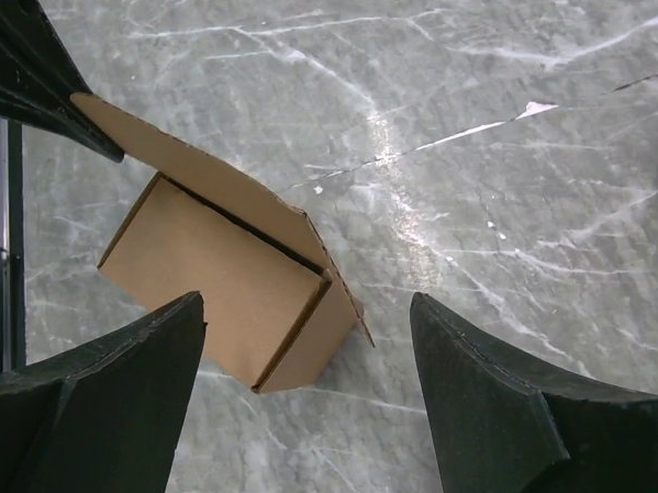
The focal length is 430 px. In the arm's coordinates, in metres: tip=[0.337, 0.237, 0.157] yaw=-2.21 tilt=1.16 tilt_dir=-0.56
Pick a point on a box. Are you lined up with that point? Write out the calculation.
Box: at (220, 275)
Where the gripper would land if lowered straight down: (356, 337)
Offset right in the picture ≈ -0.053 m
Offset up in the picture ≈ 0.022 m
Picture right, in the arm's axes = (cos(yaw), sin(yaw)) = (cos(-2.21), sin(-2.21)) = (-0.597, -0.803)
Picture up, in the arm's axes = (-sin(yaw), cos(yaw)) = (0.803, -0.597)
Move = offset right * picture right + offset up * picture up = -0.053 * (-0.597, -0.803) + 0.022 * (0.803, -0.597) = (0.049, 0.029) m
New position = tip + move = (0.337, 0.237) + (0.049, 0.029) = (0.386, 0.266) m
Distance to move = sqrt(0.049^2 + 0.029^2) = 0.057 m
Lined up (within 0.02 m)? 0.057 >= 0.02, so no
